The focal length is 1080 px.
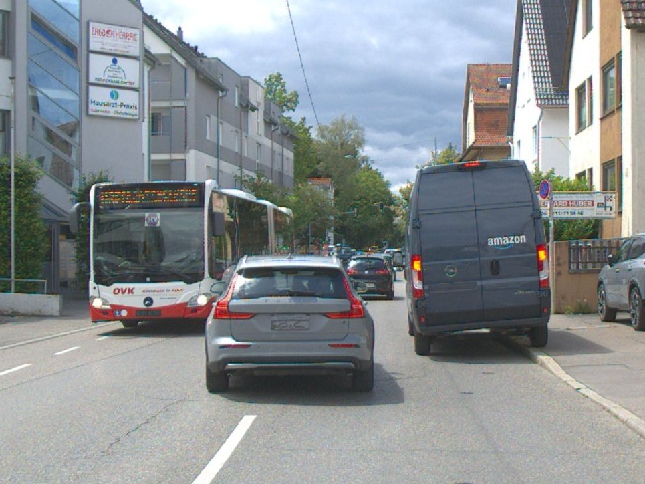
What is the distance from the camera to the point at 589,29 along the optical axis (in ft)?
118

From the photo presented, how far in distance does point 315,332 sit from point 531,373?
13.1 ft

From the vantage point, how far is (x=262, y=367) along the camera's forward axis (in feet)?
35.6

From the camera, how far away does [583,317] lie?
21935 mm

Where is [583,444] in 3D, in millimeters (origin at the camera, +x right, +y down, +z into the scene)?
(2135, 1581, 8746)

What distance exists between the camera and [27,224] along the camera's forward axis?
2854 cm

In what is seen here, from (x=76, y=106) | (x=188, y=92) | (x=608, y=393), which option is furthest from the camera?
(x=188, y=92)

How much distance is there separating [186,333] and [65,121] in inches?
925

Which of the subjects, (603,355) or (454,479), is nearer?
(454,479)

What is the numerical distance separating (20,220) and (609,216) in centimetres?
1584

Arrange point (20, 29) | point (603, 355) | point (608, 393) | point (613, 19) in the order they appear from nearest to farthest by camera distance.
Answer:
point (608, 393), point (603, 355), point (613, 19), point (20, 29)

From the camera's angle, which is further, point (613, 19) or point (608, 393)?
point (613, 19)

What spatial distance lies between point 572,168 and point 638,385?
87.0 feet

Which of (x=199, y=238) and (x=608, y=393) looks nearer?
(x=608, y=393)

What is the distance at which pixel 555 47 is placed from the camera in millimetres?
46578

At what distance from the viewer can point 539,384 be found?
41.5 feet

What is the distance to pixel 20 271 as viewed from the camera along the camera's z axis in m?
28.6

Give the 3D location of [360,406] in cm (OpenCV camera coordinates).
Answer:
(39, 160, 1094)

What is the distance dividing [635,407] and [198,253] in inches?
501

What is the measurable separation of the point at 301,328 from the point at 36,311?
1689 centimetres

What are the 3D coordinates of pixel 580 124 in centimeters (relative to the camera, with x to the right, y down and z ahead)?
(895, -390, 3721)

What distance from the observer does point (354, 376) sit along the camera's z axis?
1174 cm

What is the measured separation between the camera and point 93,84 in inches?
1514
